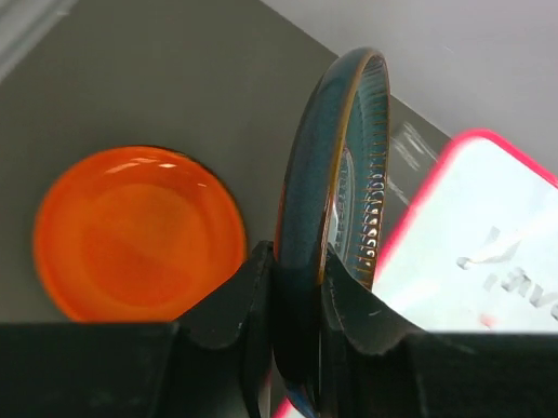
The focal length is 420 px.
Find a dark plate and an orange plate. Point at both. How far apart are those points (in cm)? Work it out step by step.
Dark plate: at (310, 191), depth ~ 10.1 cm
Orange plate: at (135, 232), depth ~ 32.7 cm
Difference across the image ~ 12.9 cm
Depth difference = 32.7 - 10.1 = 22.6 cm
Straight-line distance = sqrt(difference across the image**2 + depth difference**2) = sqrt(12.9**2 + 22.6**2) = 26.0 cm
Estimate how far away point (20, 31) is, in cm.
37.1
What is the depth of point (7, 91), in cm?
33.2
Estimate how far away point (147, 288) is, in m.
0.316
